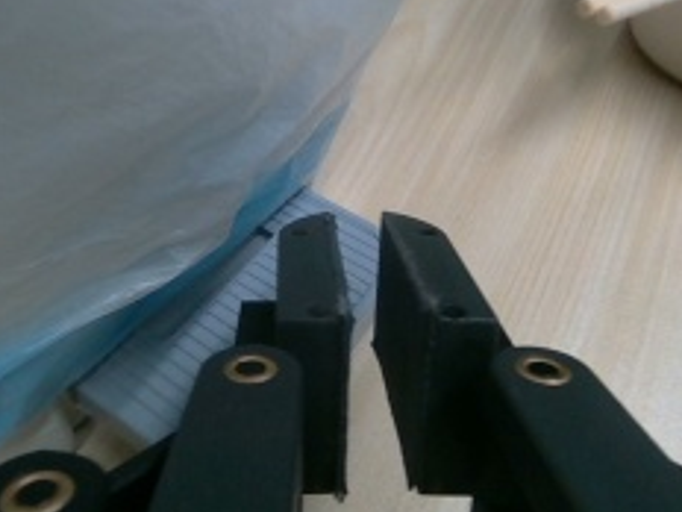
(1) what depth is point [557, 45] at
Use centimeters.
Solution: 26.4 cm.
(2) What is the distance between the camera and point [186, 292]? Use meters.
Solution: 0.127 m.
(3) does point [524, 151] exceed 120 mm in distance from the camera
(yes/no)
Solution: Yes.
